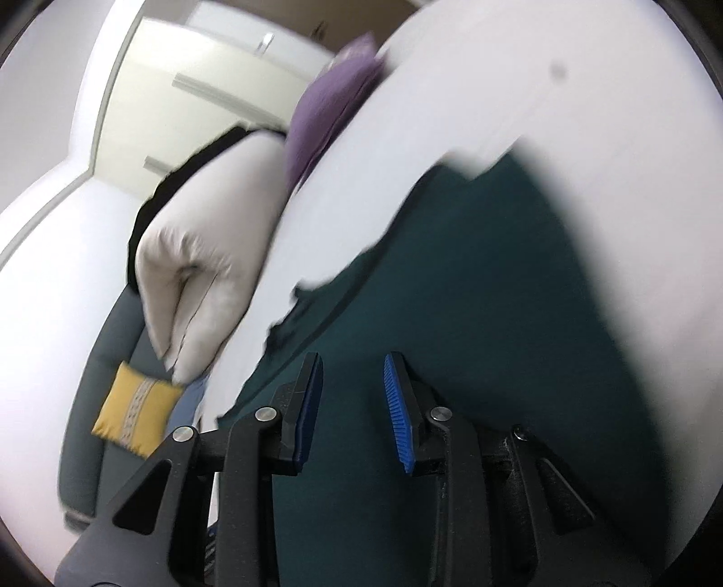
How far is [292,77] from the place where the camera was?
5.072 feet

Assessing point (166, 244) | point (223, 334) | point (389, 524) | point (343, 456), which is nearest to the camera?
point (389, 524)

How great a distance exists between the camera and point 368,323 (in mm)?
149

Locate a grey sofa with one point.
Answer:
[91,406]

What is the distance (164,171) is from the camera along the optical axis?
6.189ft

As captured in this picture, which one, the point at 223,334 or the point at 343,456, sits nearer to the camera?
the point at 343,456

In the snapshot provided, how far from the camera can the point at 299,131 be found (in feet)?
1.727

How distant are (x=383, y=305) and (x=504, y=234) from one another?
7.1 cm

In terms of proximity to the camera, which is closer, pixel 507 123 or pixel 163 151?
pixel 507 123

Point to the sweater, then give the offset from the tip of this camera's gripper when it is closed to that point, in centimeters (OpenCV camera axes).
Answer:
(497, 316), offset (5.2, -2.8, -3.2)

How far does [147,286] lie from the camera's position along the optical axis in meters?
0.581

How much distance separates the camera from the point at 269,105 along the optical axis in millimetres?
1676

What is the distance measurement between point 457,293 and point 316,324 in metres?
0.104

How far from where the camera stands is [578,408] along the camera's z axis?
2.35 inches

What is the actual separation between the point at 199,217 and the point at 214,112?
186.9cm

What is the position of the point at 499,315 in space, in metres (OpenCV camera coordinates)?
(0.054, 0.008, 0.096)

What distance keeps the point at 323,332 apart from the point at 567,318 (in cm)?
14.1

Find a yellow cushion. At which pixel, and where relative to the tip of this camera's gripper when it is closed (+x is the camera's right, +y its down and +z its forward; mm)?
[135, 422], offset (-1008, 545, 736)

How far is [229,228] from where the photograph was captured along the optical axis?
0.530m

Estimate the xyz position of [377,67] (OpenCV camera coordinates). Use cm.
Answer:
(3.8, -43.8, 41.0)
